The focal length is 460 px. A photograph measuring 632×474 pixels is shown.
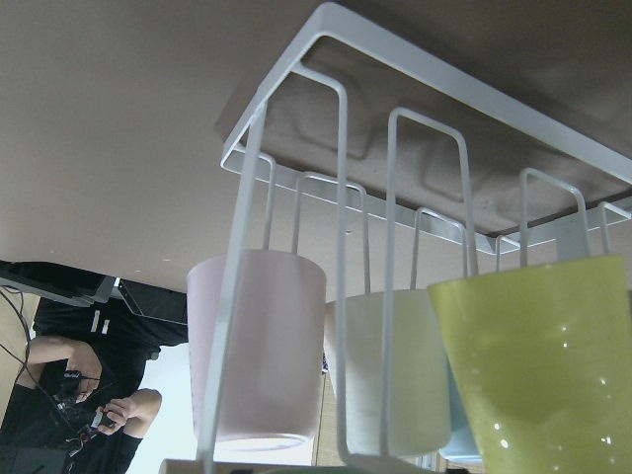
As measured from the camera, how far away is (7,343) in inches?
41.84

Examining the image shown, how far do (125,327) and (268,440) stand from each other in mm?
1523

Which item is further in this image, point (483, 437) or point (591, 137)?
point (591, 137)

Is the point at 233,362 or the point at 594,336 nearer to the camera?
the point at 594,336

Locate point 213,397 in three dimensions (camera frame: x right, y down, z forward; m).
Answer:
(-0.037, 0.058, 0.168)

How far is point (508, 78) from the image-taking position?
7.57 inches

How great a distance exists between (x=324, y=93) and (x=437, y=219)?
15.2 centimetres

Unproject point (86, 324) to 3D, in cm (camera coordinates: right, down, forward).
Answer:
(-77.4, 28.5, 154.3)

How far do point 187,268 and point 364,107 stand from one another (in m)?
0.411

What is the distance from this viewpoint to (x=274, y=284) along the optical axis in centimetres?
21.2

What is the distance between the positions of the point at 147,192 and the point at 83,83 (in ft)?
0.431

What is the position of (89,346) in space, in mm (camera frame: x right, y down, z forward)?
(-769, 360, 1554)

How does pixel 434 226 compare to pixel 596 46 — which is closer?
pixel 596 46

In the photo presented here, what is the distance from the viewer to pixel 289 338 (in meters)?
0.205

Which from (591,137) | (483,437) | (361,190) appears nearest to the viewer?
(483,437)

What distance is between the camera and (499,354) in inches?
6.54

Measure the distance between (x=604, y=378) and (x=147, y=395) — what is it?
149.9cm

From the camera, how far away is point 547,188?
0.907 feet

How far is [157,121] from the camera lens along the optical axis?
25.6 centimetres

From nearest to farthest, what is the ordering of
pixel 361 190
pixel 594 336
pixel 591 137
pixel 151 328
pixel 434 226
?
pixel 594 336 < pixel 591 137 < pixel 361 190 < pixel 434 226 < pixel 151 328

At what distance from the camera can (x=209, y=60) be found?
203mm

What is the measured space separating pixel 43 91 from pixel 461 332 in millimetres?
238

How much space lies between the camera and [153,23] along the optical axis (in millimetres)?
186
